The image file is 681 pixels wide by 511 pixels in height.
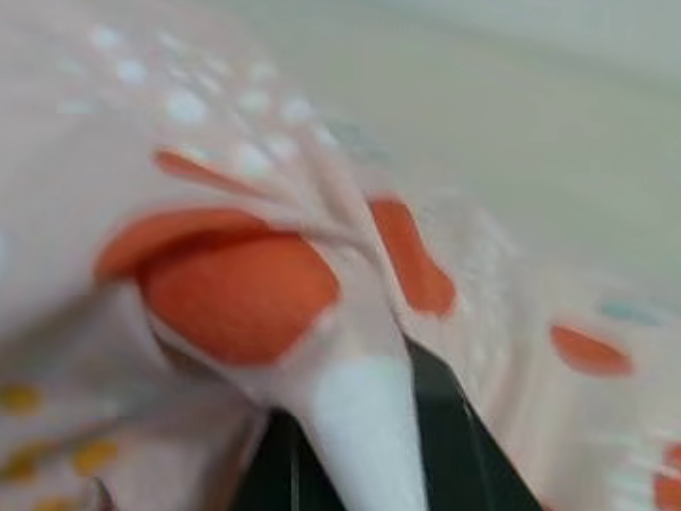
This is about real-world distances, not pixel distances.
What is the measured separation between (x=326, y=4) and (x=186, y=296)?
889mm

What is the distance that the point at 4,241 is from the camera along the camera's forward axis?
88mm

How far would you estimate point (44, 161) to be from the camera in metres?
0.098

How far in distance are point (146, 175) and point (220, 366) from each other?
0.029 m

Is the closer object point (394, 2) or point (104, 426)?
point (104, 426)

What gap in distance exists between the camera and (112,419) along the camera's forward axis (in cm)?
9.6

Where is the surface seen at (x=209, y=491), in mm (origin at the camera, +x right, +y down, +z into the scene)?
(-17, 30, 96)

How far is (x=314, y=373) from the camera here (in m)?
0.073

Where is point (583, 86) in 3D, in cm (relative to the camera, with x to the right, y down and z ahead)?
(28.8, -20.1, 92.7)

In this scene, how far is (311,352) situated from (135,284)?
0.073 ft

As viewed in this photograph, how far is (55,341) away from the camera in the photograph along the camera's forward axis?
8.8 centimetres

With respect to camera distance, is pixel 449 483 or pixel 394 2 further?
pixel 394 2

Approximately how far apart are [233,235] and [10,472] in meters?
0.049

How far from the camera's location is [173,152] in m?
0.105

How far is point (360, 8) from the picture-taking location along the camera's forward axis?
0.931m

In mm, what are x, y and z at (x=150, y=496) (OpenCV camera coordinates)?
(-25, 31, 98)

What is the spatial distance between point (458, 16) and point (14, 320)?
3.084 ft

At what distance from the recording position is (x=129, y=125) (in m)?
0.109

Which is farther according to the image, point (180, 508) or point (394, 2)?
point (394, 2)

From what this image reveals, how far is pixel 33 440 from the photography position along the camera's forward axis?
9.7cm
